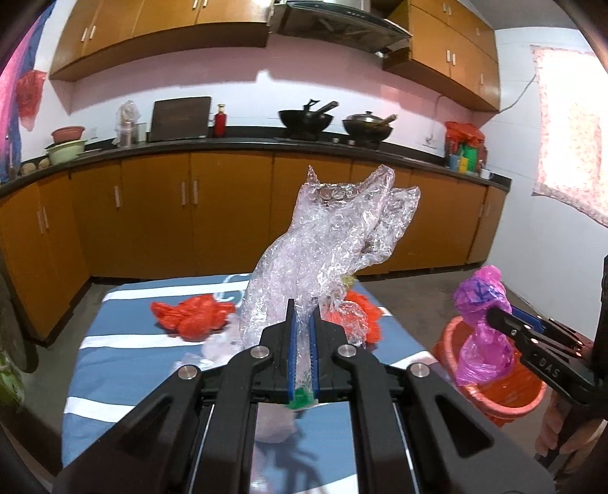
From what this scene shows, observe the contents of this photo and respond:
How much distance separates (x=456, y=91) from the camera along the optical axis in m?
1.282

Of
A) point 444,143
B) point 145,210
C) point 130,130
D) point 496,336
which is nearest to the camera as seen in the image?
point 496,336

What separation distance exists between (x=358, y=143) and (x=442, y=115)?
109.6cm

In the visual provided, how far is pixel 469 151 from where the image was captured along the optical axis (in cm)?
153.1

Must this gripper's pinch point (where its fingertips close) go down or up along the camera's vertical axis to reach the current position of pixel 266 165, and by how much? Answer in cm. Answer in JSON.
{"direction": "up", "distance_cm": 39.6}

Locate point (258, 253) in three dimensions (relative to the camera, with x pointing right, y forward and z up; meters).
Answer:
(-0.226, 1.159, -0.032)

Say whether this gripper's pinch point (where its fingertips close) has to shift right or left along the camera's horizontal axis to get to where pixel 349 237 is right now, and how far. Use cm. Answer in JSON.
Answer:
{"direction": "right", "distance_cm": 2.5}

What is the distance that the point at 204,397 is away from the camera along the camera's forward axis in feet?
0.193

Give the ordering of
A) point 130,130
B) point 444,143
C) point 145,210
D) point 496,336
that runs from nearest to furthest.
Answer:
point 496,336, point 145,210, point 130,130, point 444,143

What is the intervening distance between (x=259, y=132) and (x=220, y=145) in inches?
23.06

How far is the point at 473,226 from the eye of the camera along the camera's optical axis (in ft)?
4.670

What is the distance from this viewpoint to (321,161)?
1.032 meters

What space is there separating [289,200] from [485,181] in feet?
4.670

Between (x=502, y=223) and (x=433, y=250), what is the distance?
849 mm

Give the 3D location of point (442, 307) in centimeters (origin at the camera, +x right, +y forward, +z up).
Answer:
(83.2, 119.1, -36.6)

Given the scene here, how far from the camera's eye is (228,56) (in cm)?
111.7

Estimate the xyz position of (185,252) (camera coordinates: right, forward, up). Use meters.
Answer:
(-0.591, 1.064, -0.026)

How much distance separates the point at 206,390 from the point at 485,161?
2.343 meters

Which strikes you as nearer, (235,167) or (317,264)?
(317,264)

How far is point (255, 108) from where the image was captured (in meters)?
1.323

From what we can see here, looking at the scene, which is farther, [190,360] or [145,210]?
[145,210]

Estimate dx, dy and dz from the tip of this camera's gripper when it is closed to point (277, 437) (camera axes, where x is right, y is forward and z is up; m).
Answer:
(-0.027, 0.053, -0.164)

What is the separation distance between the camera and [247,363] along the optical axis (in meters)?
0.069

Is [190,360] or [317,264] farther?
[190,360]

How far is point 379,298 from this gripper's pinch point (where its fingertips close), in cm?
124.4

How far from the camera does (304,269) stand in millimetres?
117

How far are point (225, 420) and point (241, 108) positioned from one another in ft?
5.325
